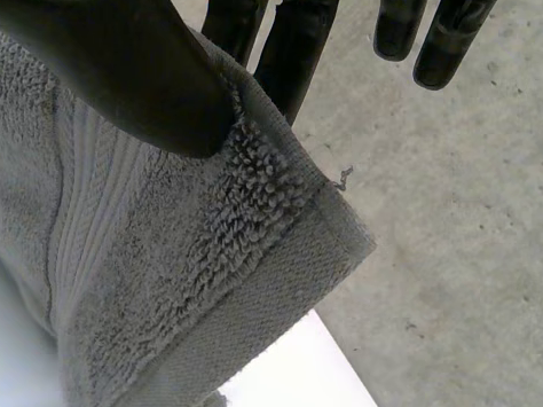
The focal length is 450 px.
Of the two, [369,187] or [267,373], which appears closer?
[267,373]

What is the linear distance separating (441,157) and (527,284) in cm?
19.0

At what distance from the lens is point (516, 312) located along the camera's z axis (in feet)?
1.884

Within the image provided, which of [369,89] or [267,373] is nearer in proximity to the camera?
[267,373]

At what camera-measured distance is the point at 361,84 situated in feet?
2.200

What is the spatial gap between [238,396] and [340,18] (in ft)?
1.793

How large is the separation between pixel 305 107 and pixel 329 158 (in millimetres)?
93

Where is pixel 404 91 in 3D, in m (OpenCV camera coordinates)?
(0.189, -0.160, 0.641)

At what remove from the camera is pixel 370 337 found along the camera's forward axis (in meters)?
0.659

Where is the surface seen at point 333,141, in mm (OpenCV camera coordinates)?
(95, -95, 689)

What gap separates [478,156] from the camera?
1.954 feet

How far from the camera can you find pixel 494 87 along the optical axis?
1.927 ft

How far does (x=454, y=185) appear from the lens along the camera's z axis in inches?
23.99

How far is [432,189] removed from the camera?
0.622 meters

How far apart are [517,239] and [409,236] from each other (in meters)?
0.131

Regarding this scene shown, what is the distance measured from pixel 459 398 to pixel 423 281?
0.155 meters

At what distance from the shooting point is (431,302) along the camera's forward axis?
2.039ft

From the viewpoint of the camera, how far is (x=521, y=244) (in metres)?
0.572

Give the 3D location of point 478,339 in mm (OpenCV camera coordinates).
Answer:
(266, 175, 594)

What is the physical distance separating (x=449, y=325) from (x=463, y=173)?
0.660 feet
